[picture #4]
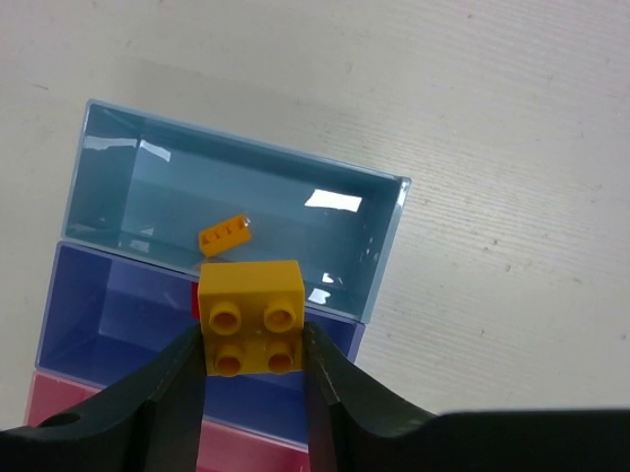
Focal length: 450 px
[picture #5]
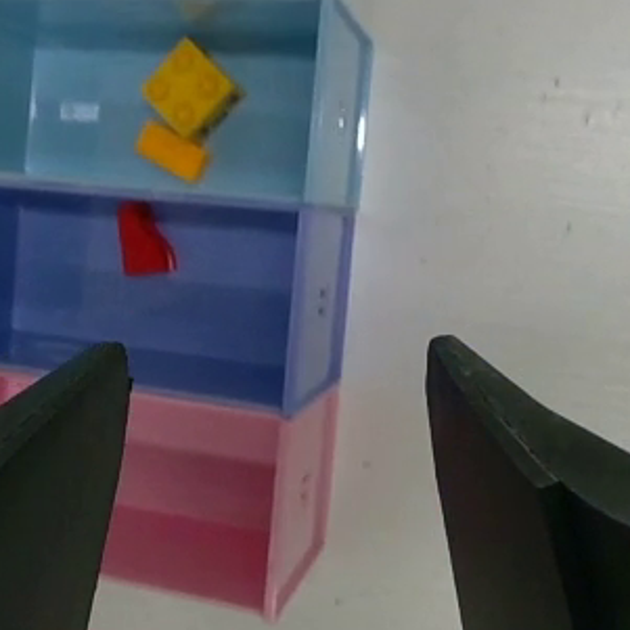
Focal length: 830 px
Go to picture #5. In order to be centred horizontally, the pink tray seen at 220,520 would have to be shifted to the right.
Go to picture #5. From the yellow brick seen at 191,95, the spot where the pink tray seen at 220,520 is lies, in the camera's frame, 1.0 cm right, 18.6 cm down and 2.0 cm forward.
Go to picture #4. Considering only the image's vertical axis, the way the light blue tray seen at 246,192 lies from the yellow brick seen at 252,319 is up.
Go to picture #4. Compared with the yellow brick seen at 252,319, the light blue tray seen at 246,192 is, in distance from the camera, farther.
